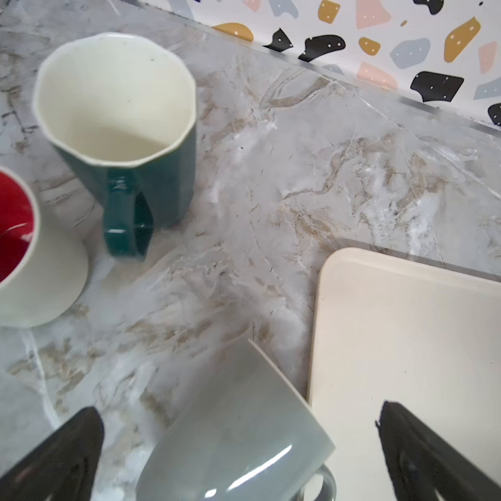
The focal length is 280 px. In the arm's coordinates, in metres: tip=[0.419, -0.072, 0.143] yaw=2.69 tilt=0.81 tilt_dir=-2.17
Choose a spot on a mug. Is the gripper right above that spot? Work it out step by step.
Mug: pixel (115, 103)
Spot straight below the gripper: (218, 388)
Offset right in the picture ≈ -0.076 m
Offset up in the picture ≈ 0.169 m
Picture right, in the arm's axes = (cos(yaw), sin(yaw)) = (cos(2.69), sin(2.69)) = (-0.900, 0.436)
Picture up, in the arm's axes = (-sin(yaw), cos(yaw)) = (-0.436, -0.900)
Move = offset right × picture right + offset up × picture up = -0.076 × (-0.900, 0.436) + 0.169 × (-0.436, -0.900) = (-0.005, -0.185) m
Goal = tip + move = (0.419, -0.072) + (-0.005, -0.185) = (0.414, -0.257) m
Distance to move = √((-0.005)² + (-0.185)²) = 0.185 m
Lined up (within 0.02 m)? 0.185 ≥ 0.02, so no
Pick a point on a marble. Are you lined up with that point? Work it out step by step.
Marble: pixel (329, 168)
Spot straight below the gripper: (218, 388)
Offset right in the picture ≈ 0.111 m
Offset up in the picture ≈ 0.195 m
Picture right, in the arm's axes = (cos(yaw), sin(yaw)) = (cos(2.69), sin(2.69)) = (-0.900, 0.436)
Picture up, in the arm's axes = (-sin(yaw), cos(yaw)) = (-0.436, -0.900)
Move = offset right × picture right + offset up × picture up = 0.111 × (-0.900, 0.436) + 0.195 × (-0.436, -0.900) = (-0.185, -0.127) m
Goal = tip + move = (0.419, -0.072) + (-0.185, -0.127) = (0.234, -0.199) m
Distance to move = √((-0.185)² + (-0.127)²) = 0.224 m
Lined up (within 0.02 m)? 0.224 ≥ 0.02, so no
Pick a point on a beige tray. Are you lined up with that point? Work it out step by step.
Beige tray: pixel (466, 347)
Spot straight below the gripper: (218, 388)
Offset right in the picture ≈ 0.222 m
Offset up in the picture ≈ 0.028 m
Picture right, in the arm's axes = (cos(yaw), sin(yaw)) = (cos(2.69), sin(2.69)) = (-0.900, 0.436)
Picture up, in the arm's axes = (-sin(yaw), cos(yaw)) = (-0.436, -0.900)
Move = offset right × picture right + offset up × picture up = 0.222 × (-0.900, 0.436) + 0.028 × (-0.436, -0.900) = (-0.212, 0.072) m
Goal = tip + move = (0.419, -0.072) + (-0.212, 0.072) = (0.207, 0.000) m
Distance to move = √((-0.212)² + 0.072²) = 0.224 m
Lined up (within 0.02 m)? 0.224 ≥ 0.02, so no
